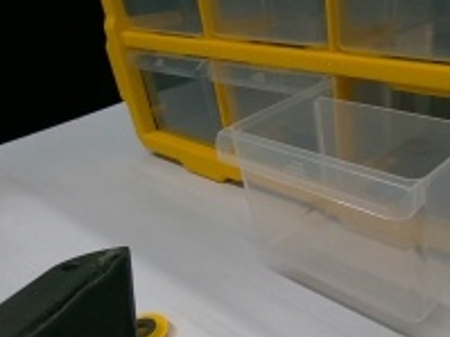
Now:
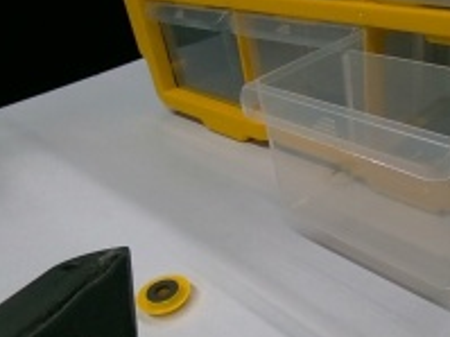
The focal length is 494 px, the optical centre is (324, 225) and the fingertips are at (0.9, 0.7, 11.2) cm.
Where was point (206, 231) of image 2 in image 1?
[184, 270]
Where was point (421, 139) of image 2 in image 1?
[383, 181]
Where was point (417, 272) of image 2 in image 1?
[386, 306]
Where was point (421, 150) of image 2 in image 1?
[383, 191]
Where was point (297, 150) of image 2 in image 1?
[272, 190]
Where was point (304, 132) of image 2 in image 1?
[274, 175]
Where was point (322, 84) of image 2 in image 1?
[295, 128]
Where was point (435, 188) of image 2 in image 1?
[403, 225]
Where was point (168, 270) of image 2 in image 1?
[146, 309]
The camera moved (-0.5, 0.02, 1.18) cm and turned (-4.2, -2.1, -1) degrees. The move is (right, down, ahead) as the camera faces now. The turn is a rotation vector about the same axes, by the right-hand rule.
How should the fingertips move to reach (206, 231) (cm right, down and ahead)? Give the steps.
Same point in image 1: (184, 270)
Lens distortion: small
With the camera's turn undone = (184, 270) rotated by (4.2, 2.1, 1) degrees = (203, 231)
Disparity in x = 203 - 206 = -3 px, too small to triangulate
Estimated depth ≈ 32.0 cm
Right of the camera = (x - centre x) · depth / focal length = (206 - 324) · 32.0 / 494 = -7.6 cm
Down from the camera = (y - centre y) · depth / focal length = (231 - 225) · 32.0 / 494 = 0.4 cm
Offset = (right, down, depth) - fingertips = (-7.6, 0.4, 32.0) - (0.9, 0.7, 11.2) = (-8.5, -0.3, 20.8) cm
Would the fingertips close on that exact spot? no
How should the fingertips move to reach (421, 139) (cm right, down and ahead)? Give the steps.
Same point in image 1: (383, 181)
Lens distortion: small
With the camera's turn undone = (383, 181) rotated by (4.2, 2.1, 1) degrees = (403, 145)
Disparity in x = 403 - 421 = -18 px
Pixels from centre = 403 - 324 = 79 px
Depth = (focal length · move right - pixels from centre · move ahead) / disparity = (494 · (-0.5) - 79 · 1.18) / (-18) = (-247 - 93.22) / (-18) = -340.22 / (-18) = 18.9 cm
Right of the camera = (x - centre x) · depth / focal length = (421 - 324) · 18.9 / 494 = 3.7 cm
Down from the camera = (y - centre y) · depth / focal length = (139 - 225) · 18.9 / 494 = -3.3 cm
Offset = (right, down, depth) - fingertips = (3.7, -3.3, 18.9) - (0.9, 0.7, 11.2) = (2.8, -4.0, 7.7) cm
Would the fingertips close on that exact spot? no
